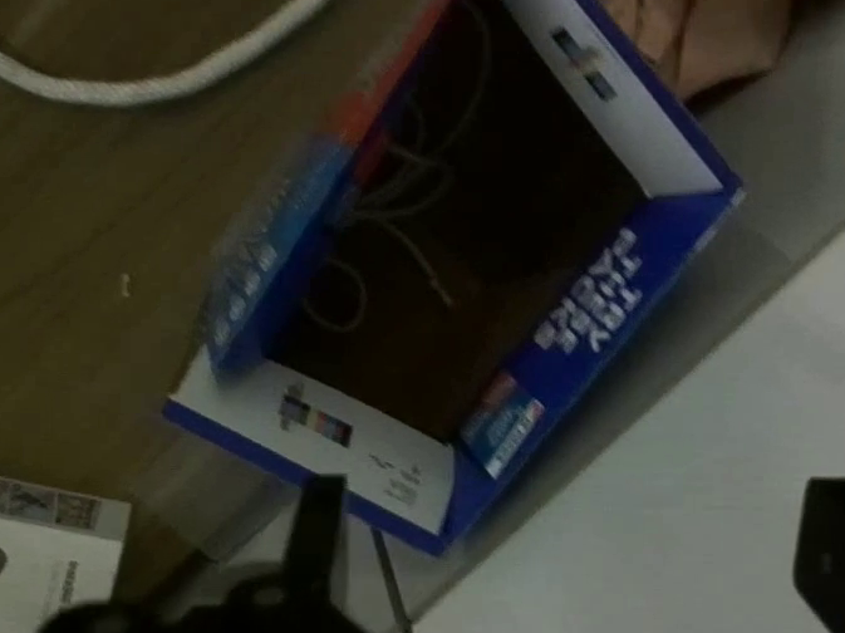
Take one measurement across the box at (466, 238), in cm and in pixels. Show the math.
Real size ≈ 25.8 cm
Edges: (272, 472), (629, 43)
Size in pixels = √((629 − 272)² + (472 − 43)²) = 558 px
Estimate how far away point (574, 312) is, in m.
0.496
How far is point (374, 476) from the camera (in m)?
0.479
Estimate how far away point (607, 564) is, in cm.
41.8
